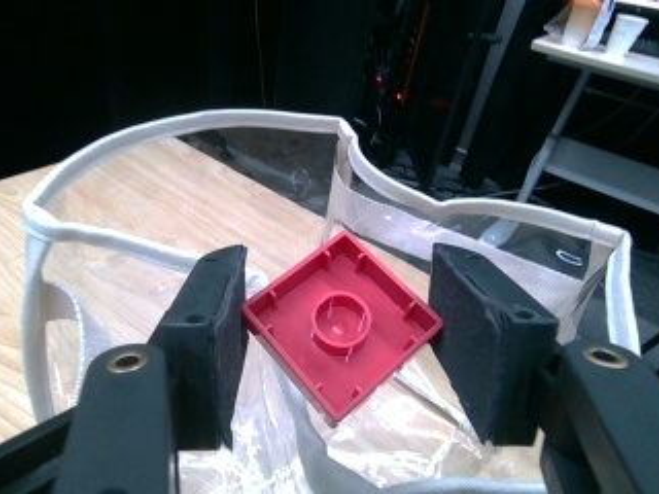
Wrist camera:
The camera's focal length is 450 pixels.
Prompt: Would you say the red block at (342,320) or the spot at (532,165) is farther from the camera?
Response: the spot at (532,165)

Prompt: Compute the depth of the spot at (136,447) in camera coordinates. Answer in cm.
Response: 4.8 cm

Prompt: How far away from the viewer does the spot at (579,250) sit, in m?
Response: 0.244 m

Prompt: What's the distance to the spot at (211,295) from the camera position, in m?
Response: 0.074 m

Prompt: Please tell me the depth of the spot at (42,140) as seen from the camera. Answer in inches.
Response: 49.7 in

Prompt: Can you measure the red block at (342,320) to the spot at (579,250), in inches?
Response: 7.9 in

